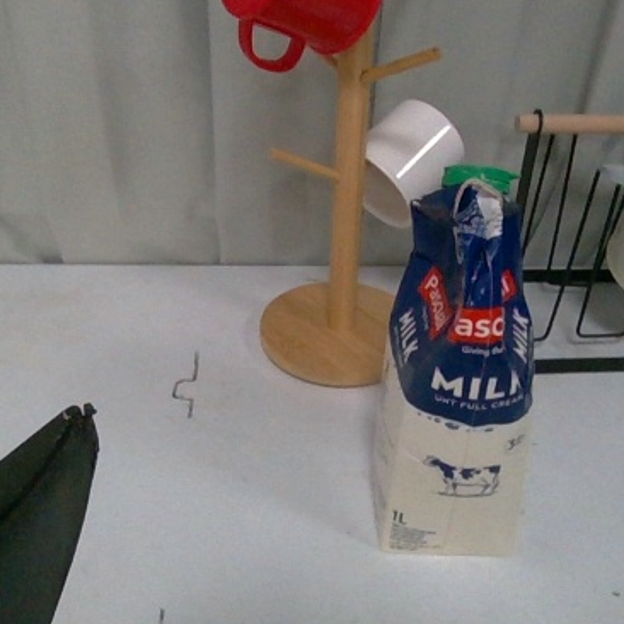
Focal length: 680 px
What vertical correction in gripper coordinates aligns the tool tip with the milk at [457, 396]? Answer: down: 12.6 cm
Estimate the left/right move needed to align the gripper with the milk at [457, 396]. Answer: right: 6.0 cm
